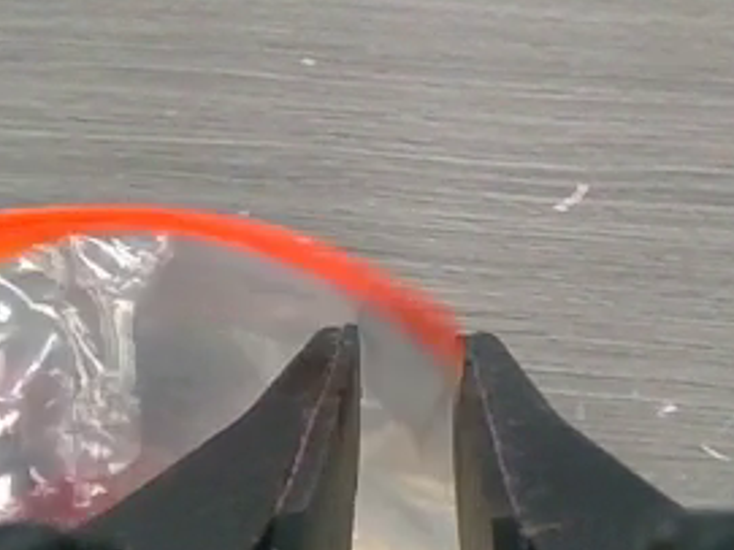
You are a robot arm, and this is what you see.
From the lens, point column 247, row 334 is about 33.9 centimeters away.
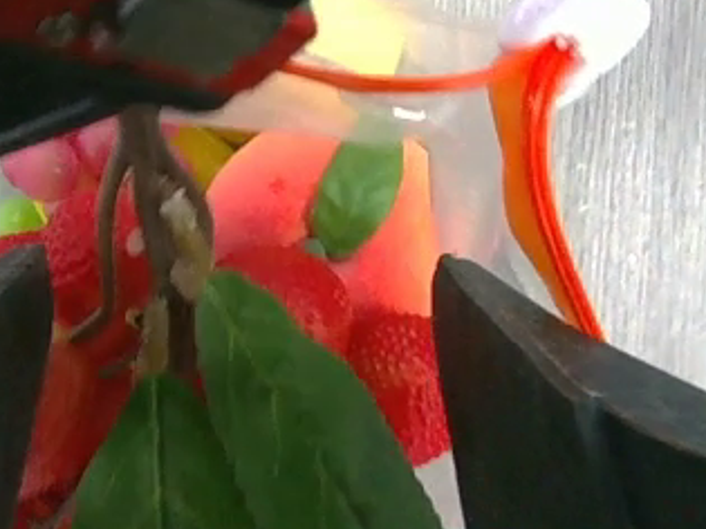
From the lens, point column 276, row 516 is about 12.2 centimeters away.
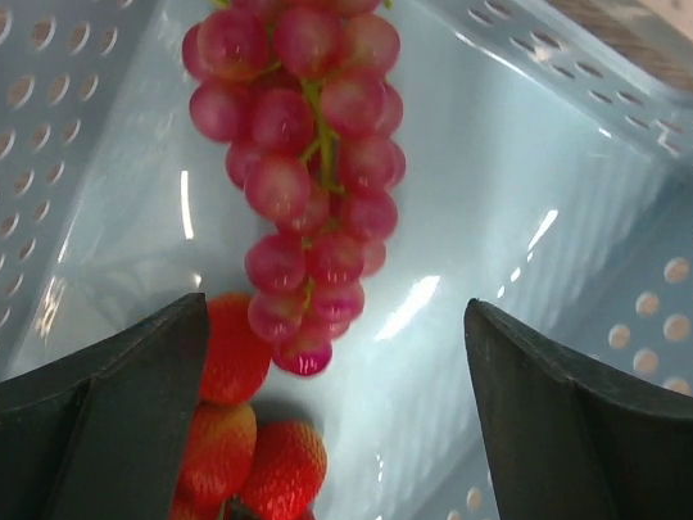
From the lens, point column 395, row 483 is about 23.1 centimeters away.
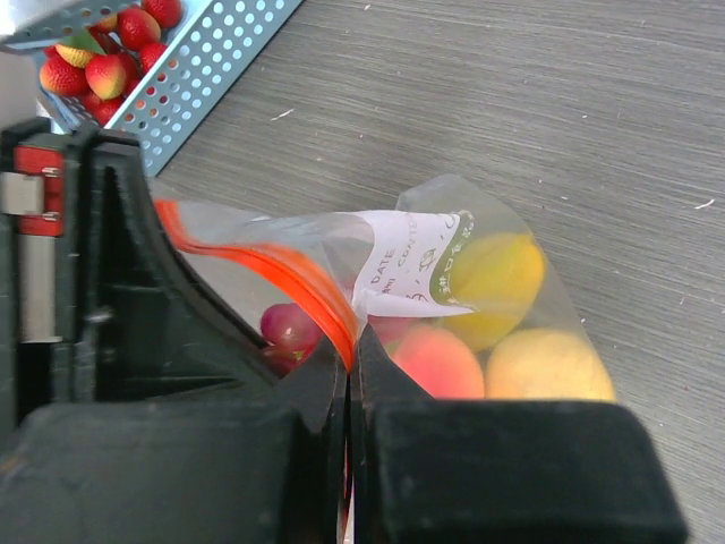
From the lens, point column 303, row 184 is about 39.7 centimeters away.
